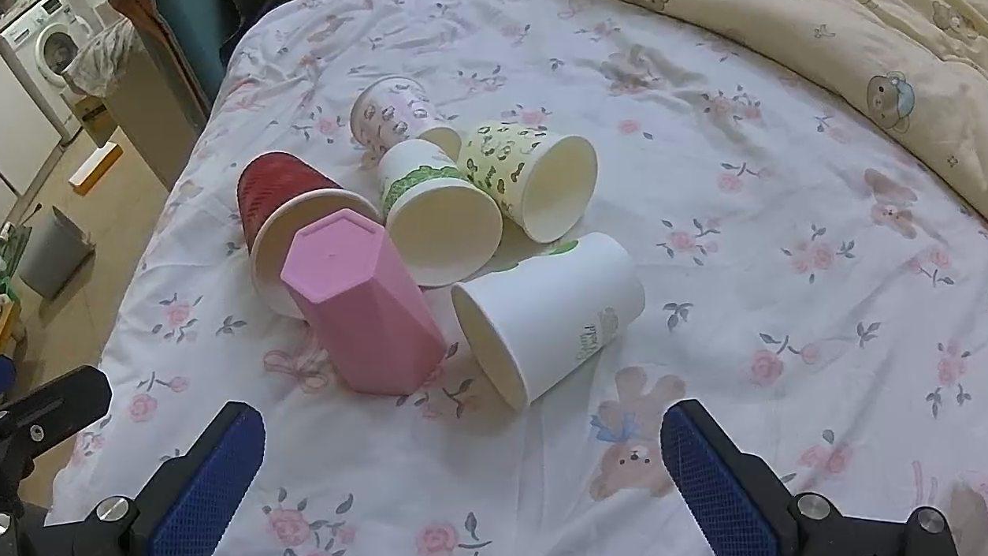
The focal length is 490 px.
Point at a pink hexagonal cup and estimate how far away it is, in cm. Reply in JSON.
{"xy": [347, 278], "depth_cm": 20.4}
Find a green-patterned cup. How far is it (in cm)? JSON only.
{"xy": [540, 175], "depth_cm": 27.8}
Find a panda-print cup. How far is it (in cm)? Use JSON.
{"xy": [391, 111], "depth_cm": 34.0}
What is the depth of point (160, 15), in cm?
45.3
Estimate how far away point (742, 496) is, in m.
0.07
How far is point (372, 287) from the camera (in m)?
0.20
